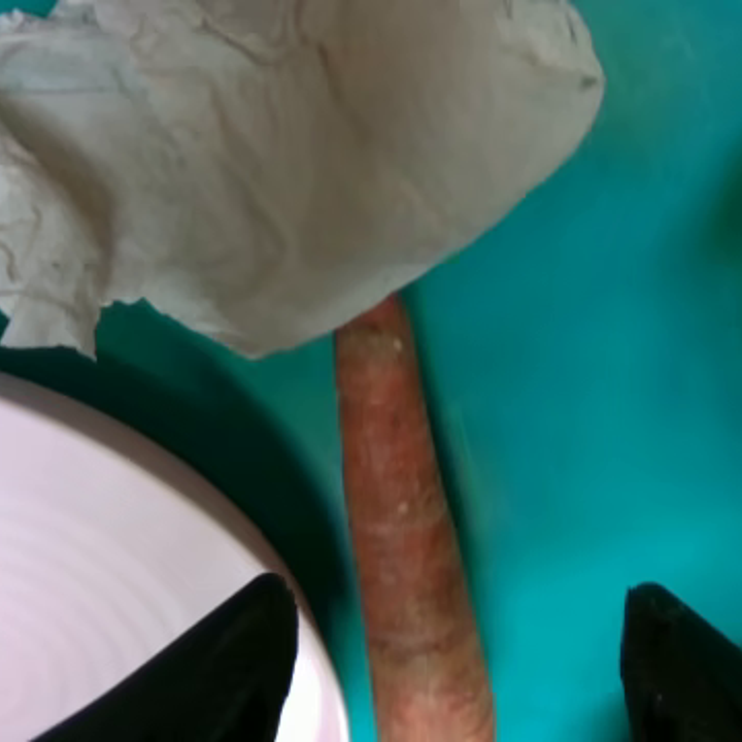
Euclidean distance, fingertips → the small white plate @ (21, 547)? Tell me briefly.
10.8cm, roughly.
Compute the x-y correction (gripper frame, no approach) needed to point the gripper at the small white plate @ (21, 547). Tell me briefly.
Shift 9.6cm to the left and 2.6cm down.
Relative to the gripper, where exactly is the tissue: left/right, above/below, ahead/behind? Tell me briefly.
Estimate: 3.4cm to the left, 5.8cm up and 3.0cm forward.
